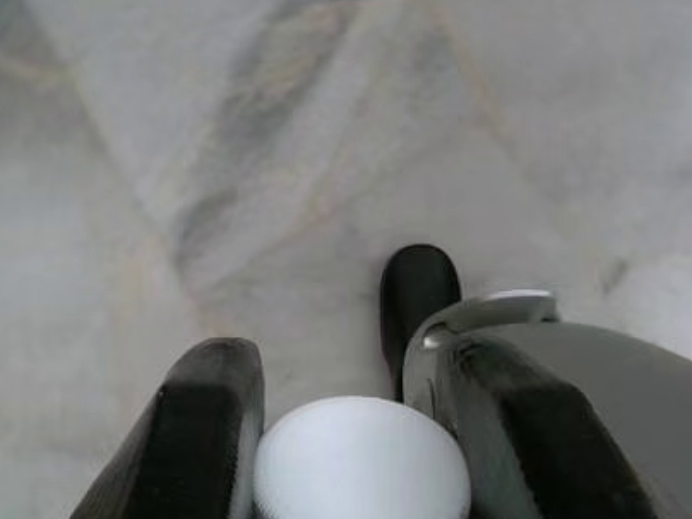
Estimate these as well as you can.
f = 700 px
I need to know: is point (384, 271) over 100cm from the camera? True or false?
false
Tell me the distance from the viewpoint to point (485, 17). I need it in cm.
about 64.2cm
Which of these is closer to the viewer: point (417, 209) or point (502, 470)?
point (502, 470)
